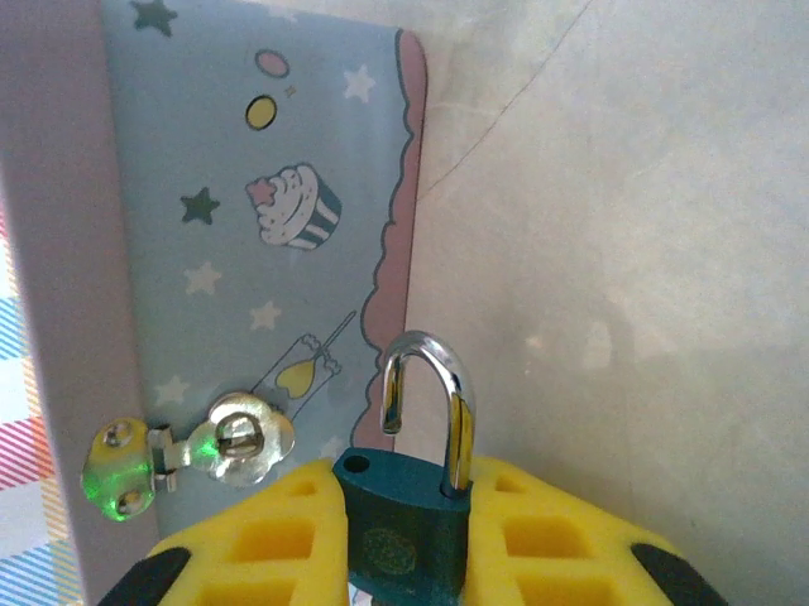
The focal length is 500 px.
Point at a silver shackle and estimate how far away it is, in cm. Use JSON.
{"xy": [417, 344], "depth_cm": 8.3}
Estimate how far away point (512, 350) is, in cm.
9.4
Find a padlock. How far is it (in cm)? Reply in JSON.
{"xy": [406, 501], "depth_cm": 7.7}
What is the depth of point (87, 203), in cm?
7.7
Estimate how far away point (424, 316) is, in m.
0.12
